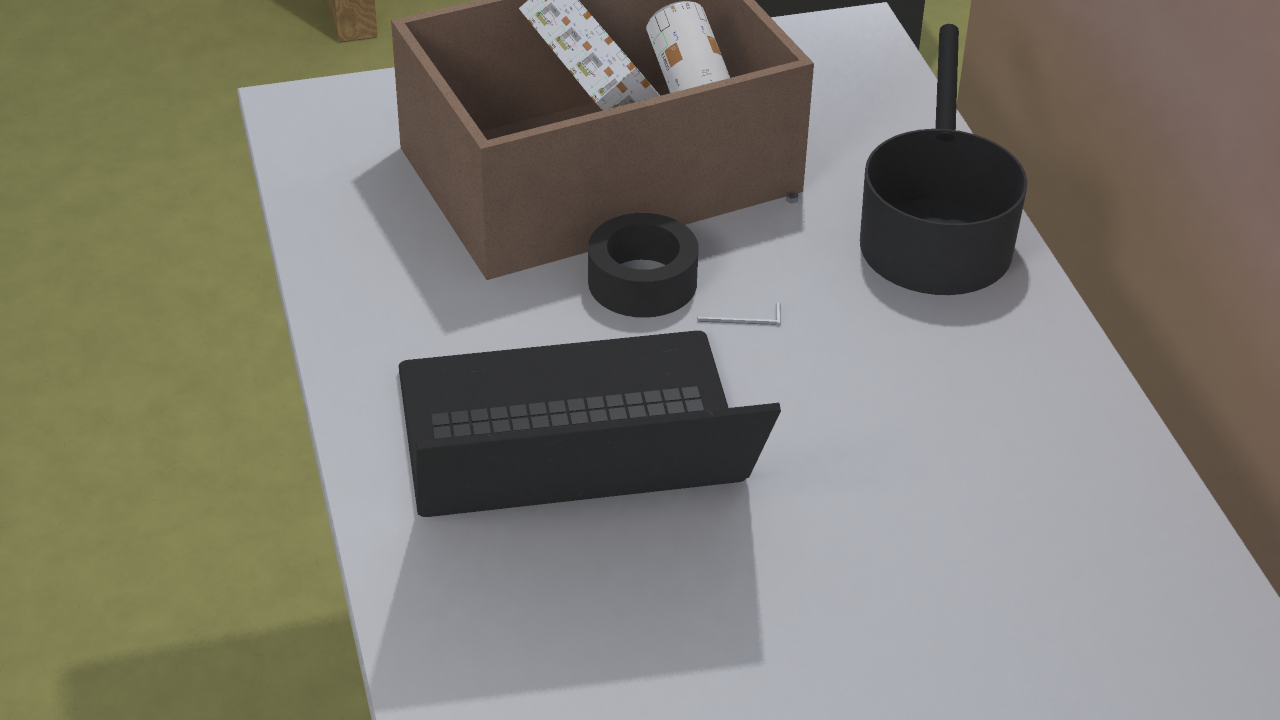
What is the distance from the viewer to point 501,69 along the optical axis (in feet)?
7.71

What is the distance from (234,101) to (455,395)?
6.356 feet

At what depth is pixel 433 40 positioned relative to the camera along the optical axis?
2.28m

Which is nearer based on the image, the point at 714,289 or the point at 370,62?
the point at 714,289

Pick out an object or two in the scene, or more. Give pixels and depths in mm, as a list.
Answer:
- hex key (745, 321): 2146 mm
- pot (943, 193): 2300 mm

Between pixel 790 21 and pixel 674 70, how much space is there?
1.307 feet

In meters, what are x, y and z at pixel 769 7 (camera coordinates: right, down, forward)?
(0.228, -0.620, 3.664)

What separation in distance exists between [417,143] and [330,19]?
1.82m

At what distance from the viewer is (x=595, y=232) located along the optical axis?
2181 mm

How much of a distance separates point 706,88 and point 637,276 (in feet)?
0.70

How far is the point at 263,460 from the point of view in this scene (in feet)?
10.25

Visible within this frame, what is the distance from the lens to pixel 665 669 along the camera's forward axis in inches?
70.97

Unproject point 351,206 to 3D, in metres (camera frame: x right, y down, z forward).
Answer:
(-0.317, -0.169, 2.287)

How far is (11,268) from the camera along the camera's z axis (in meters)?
3.45

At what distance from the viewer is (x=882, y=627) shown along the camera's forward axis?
72.54 inches

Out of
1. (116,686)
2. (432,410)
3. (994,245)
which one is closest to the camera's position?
(432,410)

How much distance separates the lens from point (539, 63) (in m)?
2.37

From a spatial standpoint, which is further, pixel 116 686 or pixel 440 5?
pixel 440 5
